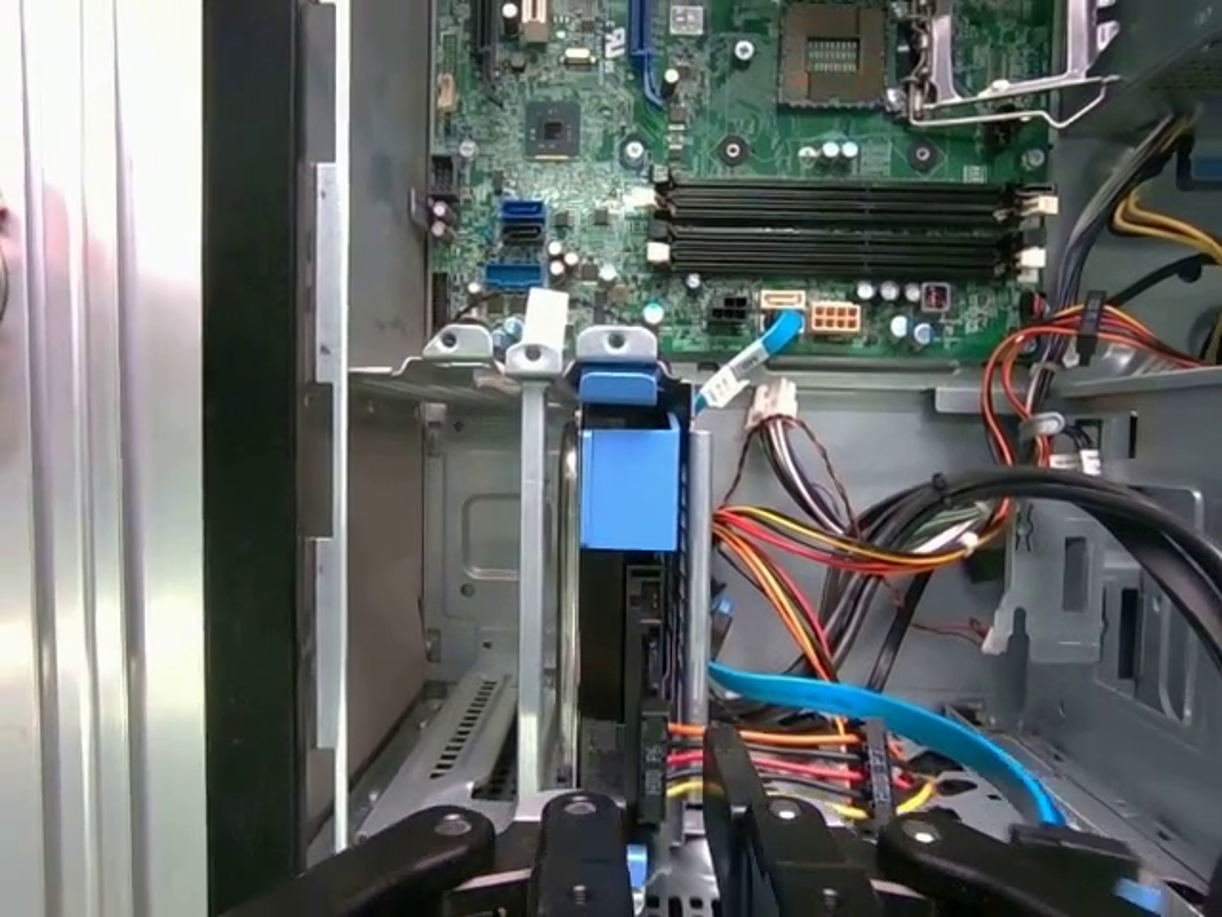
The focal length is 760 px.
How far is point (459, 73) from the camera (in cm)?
30.3
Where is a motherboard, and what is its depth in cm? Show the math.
Pixel: (707, 167)
Endpoints: (430, 180), (1043, 180)
Size in pixels = 1043 - 430 = 613 px
Real size ≈ 24.5 cm
Distance from the camera = focal length × real size / size in pixels = 760 × 24.5 / 613 = 30.4 cm
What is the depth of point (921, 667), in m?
0.32
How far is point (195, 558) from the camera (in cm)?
33.1
